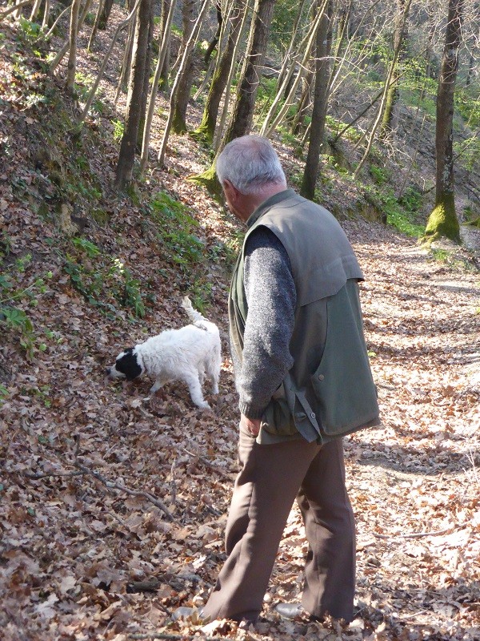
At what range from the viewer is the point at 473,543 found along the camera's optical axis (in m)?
4.93

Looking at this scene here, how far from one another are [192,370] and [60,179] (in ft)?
13.7

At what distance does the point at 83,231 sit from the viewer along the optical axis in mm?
10016

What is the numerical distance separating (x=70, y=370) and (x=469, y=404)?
5.26 meters

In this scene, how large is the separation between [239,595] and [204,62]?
30.6m

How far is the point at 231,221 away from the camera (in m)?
14.9

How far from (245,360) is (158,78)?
36.6ft

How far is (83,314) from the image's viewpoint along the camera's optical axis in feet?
28.1

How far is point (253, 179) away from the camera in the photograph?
3.38 m

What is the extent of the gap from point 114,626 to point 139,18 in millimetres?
11265

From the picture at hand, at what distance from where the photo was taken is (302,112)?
97.9 feet

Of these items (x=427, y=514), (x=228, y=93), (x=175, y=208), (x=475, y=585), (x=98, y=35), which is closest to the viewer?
(x=475, y=585)

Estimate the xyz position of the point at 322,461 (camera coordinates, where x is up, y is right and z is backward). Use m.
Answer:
(-0.80, 0.47, -3.58)

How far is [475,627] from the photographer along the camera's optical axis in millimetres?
3969

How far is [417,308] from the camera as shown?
48.0 feet

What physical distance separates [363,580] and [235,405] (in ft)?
13.3

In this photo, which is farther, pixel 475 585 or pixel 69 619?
pixel 475 585

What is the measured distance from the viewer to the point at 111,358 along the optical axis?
26.6 feet

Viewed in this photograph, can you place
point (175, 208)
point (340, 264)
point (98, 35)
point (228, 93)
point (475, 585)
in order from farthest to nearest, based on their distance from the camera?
point (98, 35)
point (228, 93)
point (175, 208)
point (475, 585)
point (340, 264)

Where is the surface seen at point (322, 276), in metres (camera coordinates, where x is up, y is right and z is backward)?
(0.23, 0.42, -3.23)

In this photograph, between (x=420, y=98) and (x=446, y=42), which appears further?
(x=420, y=98)

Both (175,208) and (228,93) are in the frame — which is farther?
(228,93)

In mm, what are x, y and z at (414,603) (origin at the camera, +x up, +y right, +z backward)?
(-1926, 1185, -4328)
